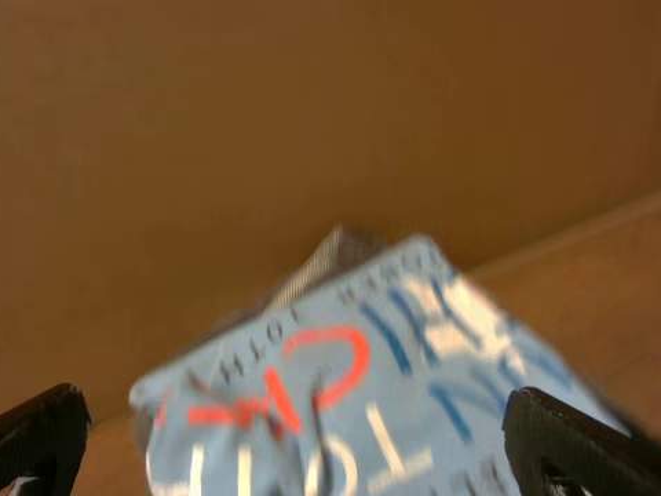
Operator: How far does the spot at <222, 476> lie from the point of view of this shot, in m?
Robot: About 0.223 m
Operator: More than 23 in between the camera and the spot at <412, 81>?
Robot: No
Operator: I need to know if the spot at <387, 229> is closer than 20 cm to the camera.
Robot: No
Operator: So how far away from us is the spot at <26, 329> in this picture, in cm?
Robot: About 35.1 cm
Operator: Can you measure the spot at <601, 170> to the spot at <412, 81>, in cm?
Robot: About 23.3 cm
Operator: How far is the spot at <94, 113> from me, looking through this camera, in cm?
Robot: About 26.8 cm
